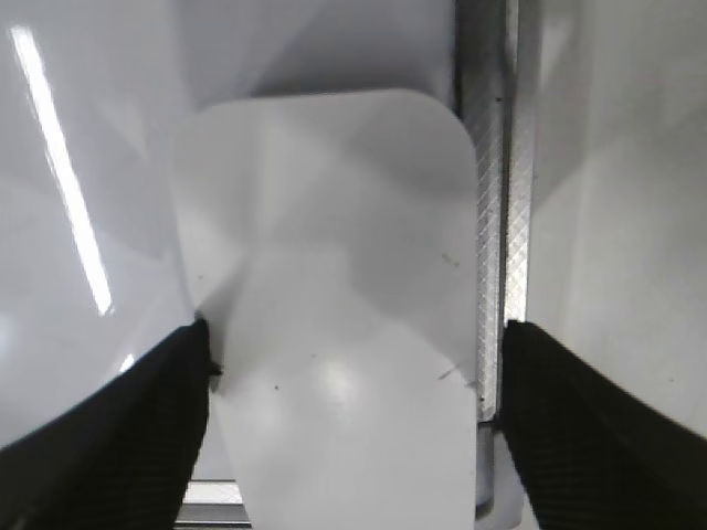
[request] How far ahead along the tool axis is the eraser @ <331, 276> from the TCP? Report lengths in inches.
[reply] 0.3 in
